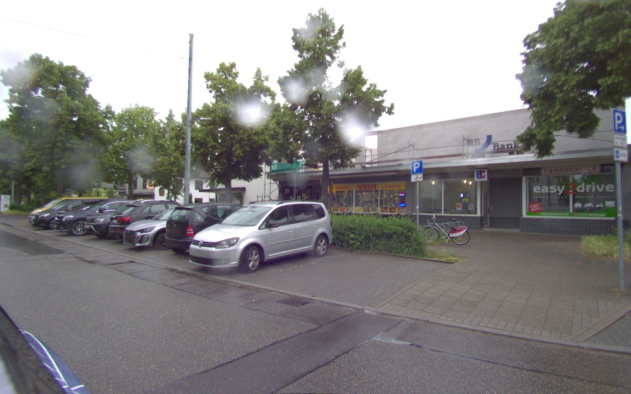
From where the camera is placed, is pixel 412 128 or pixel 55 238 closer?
pixel 55 238

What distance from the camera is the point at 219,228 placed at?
8076 millimetres

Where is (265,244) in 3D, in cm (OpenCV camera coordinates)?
(-108, 113, 787)

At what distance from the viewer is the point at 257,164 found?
23.9m

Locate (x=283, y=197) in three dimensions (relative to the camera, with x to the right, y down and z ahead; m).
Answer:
(-2.35, 0.12, 28.48)

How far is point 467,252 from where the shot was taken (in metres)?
10.2

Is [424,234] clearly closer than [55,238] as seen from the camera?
Yes

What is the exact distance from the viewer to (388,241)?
10323mm

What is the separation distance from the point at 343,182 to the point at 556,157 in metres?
12.8

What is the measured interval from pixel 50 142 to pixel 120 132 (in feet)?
24.1

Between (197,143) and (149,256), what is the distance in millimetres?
11508

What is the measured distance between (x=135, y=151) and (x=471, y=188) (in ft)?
101

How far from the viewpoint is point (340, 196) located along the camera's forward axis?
24863 mm

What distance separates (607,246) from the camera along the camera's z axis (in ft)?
32.9

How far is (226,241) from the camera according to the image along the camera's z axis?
23.8ft

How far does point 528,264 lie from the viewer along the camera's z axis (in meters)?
8.33

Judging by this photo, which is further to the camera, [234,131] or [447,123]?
[234,131]

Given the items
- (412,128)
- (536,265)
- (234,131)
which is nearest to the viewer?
(536,265)

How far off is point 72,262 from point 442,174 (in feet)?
59.9

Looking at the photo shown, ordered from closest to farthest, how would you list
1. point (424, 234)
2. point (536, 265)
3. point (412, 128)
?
point (536, 265), point (424, 234), point (412, 128)

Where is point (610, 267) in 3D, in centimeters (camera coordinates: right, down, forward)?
(713, 165, 781)

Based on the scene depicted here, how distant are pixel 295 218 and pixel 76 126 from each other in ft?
94.2

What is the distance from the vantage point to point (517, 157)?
16030 mm
